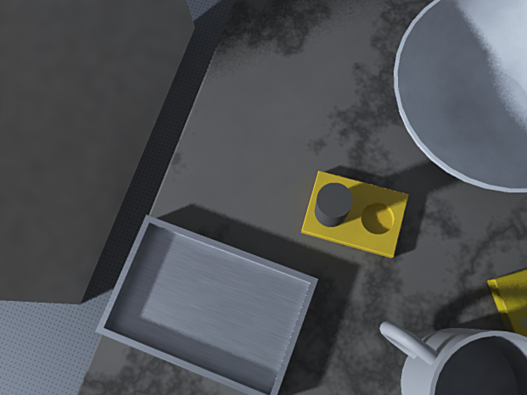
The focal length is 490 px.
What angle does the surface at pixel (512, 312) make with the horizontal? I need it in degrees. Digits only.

2

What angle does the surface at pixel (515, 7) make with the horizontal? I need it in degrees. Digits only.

61

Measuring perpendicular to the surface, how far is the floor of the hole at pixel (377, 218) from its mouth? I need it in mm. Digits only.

8

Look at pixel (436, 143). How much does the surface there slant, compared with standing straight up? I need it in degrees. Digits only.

51

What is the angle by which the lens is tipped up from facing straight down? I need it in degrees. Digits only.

14

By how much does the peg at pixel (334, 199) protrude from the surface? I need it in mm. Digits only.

42

